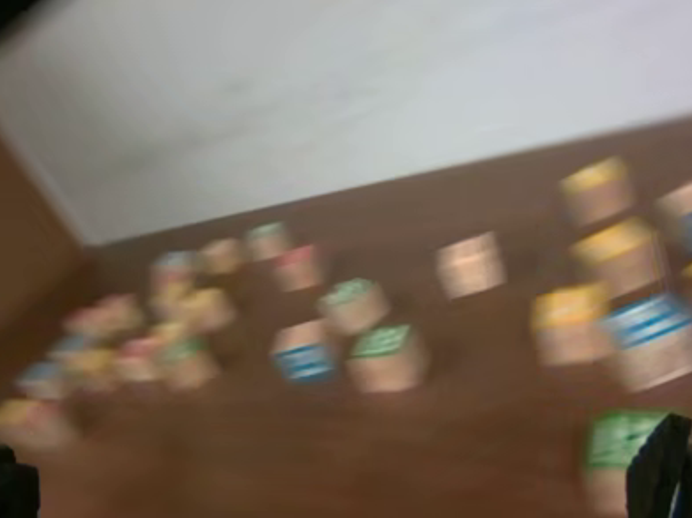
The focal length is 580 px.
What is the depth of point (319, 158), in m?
0.740
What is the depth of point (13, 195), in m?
1.025
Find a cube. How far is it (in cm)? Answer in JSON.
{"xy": [390, 358], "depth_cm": 36.8}
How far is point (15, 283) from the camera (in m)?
1.007
